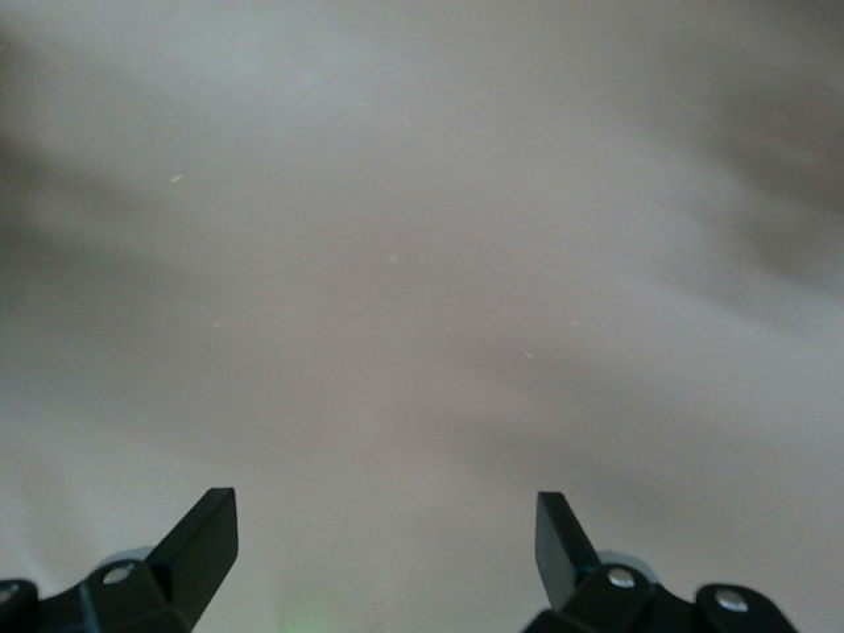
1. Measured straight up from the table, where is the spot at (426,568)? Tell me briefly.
The spot at (426,568) is 0.0 cm above the table.
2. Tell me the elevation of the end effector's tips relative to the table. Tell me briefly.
The tool tip's height over the table is 35.7 cm.
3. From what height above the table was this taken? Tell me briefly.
The camera is 50.1 cm above the table.
